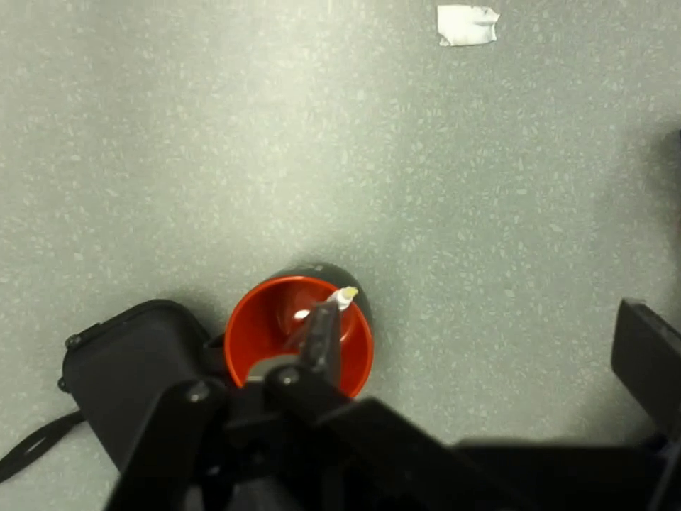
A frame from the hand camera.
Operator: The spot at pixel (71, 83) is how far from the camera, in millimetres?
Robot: 385 mm.
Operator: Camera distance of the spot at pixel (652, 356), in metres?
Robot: 0.133 m.
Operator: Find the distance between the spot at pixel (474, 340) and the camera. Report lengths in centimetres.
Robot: 38.5 cm.
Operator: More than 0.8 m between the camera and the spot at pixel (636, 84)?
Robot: No.
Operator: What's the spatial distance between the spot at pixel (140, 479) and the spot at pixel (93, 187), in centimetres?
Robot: 35.4 cm.
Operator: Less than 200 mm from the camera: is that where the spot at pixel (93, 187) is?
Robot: No.
